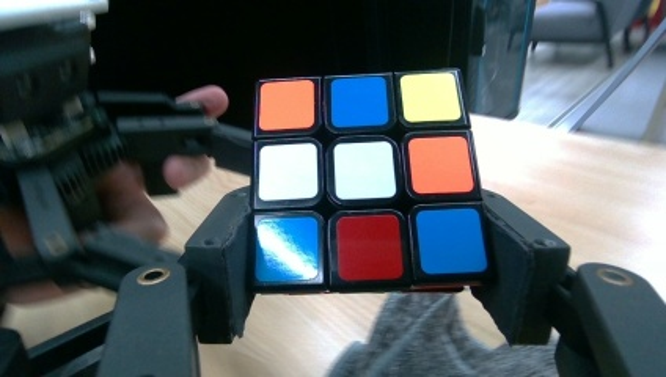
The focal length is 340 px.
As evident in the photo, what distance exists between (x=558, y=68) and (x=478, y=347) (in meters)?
3.089

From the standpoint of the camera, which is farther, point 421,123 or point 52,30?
point 52,30

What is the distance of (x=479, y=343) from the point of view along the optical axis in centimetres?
21.6

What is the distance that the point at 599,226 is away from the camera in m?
0.291

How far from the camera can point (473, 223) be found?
81mm

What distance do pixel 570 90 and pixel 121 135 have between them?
265.5 cm

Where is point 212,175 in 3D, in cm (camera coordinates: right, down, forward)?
(-16.7, -1.8, 47.7)

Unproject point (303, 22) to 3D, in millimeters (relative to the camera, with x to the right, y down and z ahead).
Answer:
(-106, -621, 1278)

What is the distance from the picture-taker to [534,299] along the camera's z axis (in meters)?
0.069

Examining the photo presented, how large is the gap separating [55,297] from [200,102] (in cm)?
14.9

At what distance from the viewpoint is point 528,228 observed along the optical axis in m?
0.073

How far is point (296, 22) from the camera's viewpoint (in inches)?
49.59

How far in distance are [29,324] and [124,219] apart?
190 mm

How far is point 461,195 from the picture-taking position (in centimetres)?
8.4

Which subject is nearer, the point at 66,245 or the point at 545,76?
the point at 66,245

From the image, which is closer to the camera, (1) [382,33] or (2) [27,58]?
(2) [27,58]

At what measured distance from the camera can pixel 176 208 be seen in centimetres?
41.6
